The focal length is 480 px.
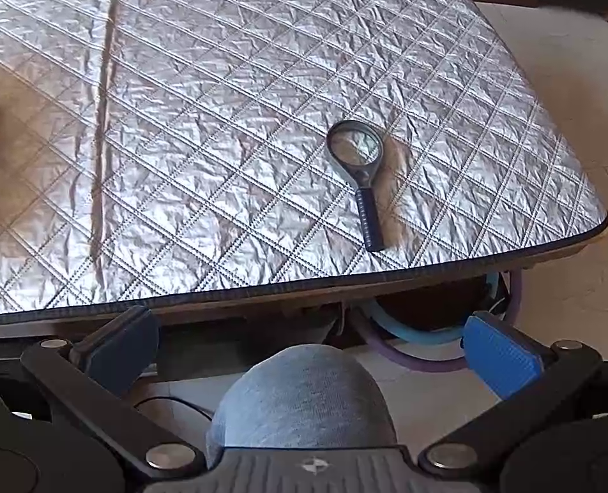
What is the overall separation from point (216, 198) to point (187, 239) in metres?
0.055

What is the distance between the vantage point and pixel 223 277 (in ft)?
1.414

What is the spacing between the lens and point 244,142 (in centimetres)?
50.6

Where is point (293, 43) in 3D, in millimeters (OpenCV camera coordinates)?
(-15, -271, 595)

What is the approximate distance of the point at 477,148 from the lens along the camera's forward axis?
550 mm

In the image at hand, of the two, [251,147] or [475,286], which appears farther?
[475,286]

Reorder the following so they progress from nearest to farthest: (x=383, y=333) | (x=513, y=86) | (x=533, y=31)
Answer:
(x=513, y=86), (x=383, y=333), (x=533, y=31)

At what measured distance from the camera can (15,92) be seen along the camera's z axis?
49.7cm

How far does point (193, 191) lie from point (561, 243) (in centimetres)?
42.2

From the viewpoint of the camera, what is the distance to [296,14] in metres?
0.628

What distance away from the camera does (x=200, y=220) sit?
0.454m

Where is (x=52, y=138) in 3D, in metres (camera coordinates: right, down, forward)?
(-0.287, -0.116, 0.475)

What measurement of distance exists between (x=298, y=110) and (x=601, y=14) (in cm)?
183.9

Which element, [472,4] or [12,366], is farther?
[472,4]

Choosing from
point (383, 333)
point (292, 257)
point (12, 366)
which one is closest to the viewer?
point (12, 366)

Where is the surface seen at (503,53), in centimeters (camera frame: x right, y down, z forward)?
(31.8, -30.2, 66.1)

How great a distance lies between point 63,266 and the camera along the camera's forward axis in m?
0.410

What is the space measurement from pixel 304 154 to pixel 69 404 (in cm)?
45.9

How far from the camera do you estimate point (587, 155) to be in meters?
1.156

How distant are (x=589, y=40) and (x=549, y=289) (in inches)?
46.84

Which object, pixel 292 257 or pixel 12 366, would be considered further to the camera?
pixel 292 257

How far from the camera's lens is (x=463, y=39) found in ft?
2.171

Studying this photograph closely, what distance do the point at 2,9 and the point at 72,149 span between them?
352 mm
